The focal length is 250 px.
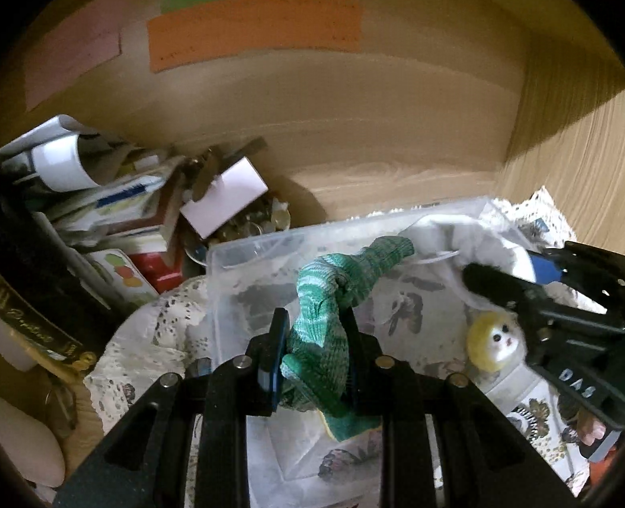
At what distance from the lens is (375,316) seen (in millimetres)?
199

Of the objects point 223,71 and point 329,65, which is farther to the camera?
point 329,65

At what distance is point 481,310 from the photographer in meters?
0.195

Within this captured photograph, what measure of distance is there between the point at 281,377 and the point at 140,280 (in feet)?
0.509

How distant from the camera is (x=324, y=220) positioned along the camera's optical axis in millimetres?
326

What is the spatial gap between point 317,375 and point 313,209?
251 mm

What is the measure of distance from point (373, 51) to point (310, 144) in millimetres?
130

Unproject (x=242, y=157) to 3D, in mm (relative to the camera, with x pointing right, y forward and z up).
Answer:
(-56, 180, 77)

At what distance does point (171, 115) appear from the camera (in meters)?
0.183

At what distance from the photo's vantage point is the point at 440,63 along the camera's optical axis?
0.661 ft

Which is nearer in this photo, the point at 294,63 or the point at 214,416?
the point at 214,416

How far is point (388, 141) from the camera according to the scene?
0.887ft

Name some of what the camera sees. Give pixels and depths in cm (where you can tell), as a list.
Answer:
- clear plastic bin [250, 246]
- green knitted glove [335, 291]: 10.1 cm

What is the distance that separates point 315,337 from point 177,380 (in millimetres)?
54

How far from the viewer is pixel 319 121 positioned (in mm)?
235

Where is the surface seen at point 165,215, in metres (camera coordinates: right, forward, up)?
(-0.107, 0.155, 0.028)

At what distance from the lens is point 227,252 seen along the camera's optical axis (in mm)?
155

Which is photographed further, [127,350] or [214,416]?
[127,350]
